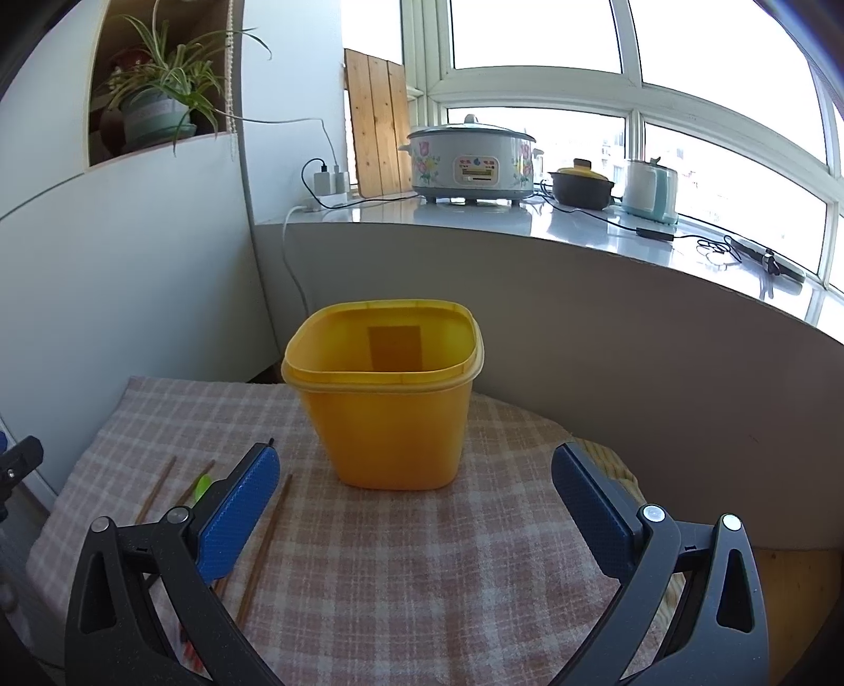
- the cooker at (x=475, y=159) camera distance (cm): 48.9
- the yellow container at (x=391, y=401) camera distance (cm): 20.1
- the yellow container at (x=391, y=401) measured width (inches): 4.6
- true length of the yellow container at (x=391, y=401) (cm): 16.8
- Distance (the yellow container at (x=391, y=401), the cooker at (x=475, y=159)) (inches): 18.9
